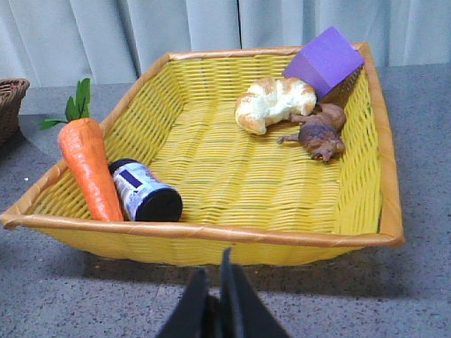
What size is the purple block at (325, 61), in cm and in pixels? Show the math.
Physical size ≈ 6.9 cm
Opposite edges: (304, 81), (348, 41)
Apparent size = √((348 - 304)² + (81 - 41)²) = 59 px
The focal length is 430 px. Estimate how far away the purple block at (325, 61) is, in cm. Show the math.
Depth = focal length · physical size / apparent size = 430 · 6.9 / 59 = 50.3 cm
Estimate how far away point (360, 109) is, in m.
0.459
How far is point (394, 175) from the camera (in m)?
0.323
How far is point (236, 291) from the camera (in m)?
0.097
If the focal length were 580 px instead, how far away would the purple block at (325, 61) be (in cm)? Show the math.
Depth = focal length · physical size / apparent size = 580 · 6.9 / 59 = 67.8 cm
